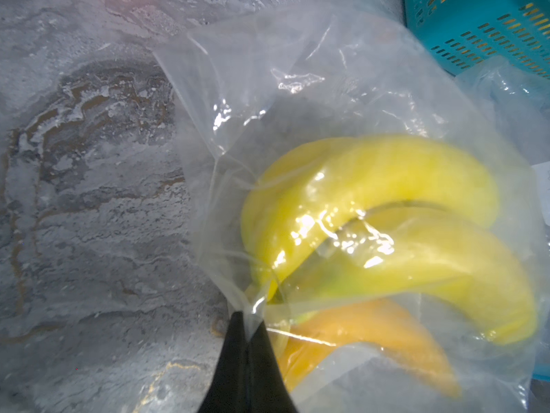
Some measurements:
is pixel 136,25 closer than 3 inches to the camera
=> No
Is pixel 217,341 or is pixel 106,170 the farther one from the camera?
=> Pixel 217,341
Pixel 156,103 is how far from the camera?
=> 5.2 inches
